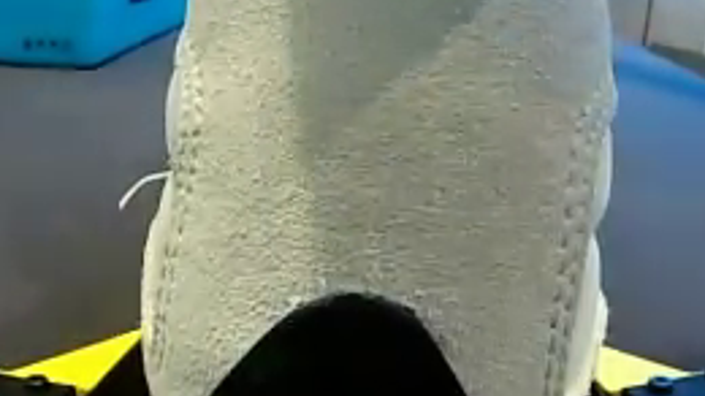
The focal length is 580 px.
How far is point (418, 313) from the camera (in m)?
0.068
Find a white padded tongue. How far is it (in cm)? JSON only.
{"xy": [397, 96], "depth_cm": 7.0}
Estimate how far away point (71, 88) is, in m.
0.377
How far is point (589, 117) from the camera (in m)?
0.072
